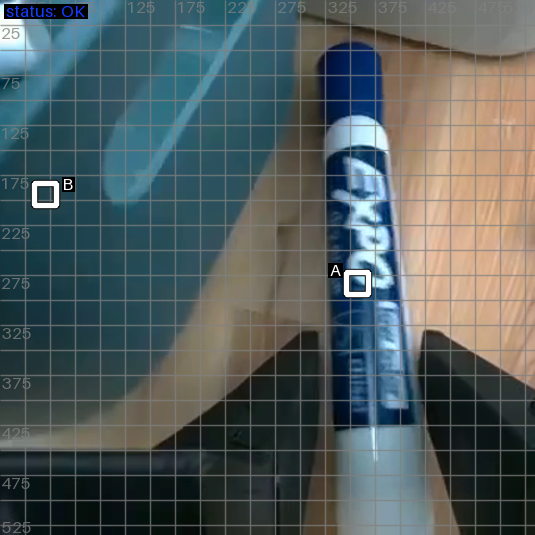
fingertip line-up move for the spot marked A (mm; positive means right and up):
[-4, 19]
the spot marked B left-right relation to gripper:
left
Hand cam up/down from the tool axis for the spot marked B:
up
